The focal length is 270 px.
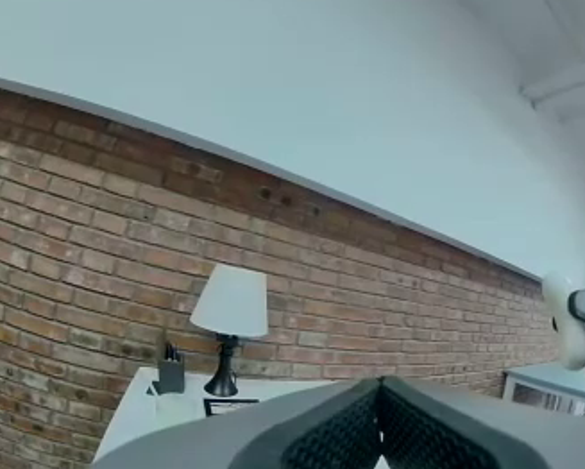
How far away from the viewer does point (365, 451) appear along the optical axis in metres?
0.084

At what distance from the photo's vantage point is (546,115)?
61.36 inches

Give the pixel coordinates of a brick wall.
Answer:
[25, 212]

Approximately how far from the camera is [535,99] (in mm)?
1436

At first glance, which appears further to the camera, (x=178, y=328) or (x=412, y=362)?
(x=412, y=362)

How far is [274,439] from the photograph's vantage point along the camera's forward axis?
0.219ft

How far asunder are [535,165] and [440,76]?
1073mm

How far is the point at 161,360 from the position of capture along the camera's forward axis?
645 mm

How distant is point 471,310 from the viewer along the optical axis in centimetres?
122.7

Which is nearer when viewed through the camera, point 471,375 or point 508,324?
point 471,375

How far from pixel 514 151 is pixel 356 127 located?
1207 millimetres

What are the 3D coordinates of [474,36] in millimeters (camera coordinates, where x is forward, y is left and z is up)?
(1262, -1047, 1326)

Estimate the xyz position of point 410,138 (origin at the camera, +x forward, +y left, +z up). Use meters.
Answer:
(0.997, -0.456, 0.402)

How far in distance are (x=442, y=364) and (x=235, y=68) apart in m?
1.531

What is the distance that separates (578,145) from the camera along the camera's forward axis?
1857 mm

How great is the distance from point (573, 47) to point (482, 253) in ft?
6.775

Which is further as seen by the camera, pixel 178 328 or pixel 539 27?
pixel 539 27

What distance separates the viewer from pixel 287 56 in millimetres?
853
